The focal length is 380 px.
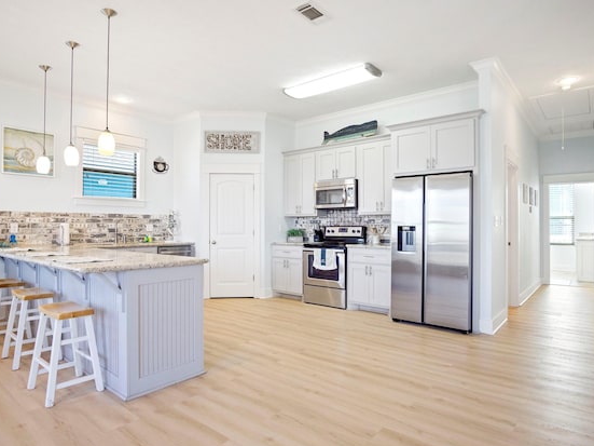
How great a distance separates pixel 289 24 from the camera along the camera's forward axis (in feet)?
11.0

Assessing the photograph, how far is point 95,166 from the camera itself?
17.7 ft

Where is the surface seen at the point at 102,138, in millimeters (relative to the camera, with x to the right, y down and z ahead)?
(-1700, -736, 3339)

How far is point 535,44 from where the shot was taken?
3.74 m

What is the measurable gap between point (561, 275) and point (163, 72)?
9.31 m

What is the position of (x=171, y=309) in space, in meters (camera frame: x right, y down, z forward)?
(-0.89, 0.62, 2.73)

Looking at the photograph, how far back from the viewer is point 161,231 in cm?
606

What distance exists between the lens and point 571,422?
224cm

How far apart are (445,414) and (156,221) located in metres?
4.97

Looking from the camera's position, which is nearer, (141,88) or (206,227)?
(141,88)

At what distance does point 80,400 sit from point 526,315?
16.4 ft

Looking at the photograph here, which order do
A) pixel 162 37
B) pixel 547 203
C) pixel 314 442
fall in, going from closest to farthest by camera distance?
pixel 314 442
pixel 162 37
pixel 547 203

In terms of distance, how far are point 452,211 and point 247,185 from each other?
311cm

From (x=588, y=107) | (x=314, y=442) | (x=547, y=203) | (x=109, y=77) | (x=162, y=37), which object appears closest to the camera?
(x=314, y=442)

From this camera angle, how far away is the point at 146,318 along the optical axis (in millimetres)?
2569

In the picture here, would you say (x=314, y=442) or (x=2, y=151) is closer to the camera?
(x=314, y=442)

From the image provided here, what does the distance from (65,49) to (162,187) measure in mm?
2611

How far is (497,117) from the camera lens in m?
4.37

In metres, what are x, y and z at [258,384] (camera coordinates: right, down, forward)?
(-0.28, 1.16, 2.74)

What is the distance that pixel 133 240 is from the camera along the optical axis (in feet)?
18.8

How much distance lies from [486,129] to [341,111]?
2.34m

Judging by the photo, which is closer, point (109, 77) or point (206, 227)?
point (109, 77)

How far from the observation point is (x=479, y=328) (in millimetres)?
4143
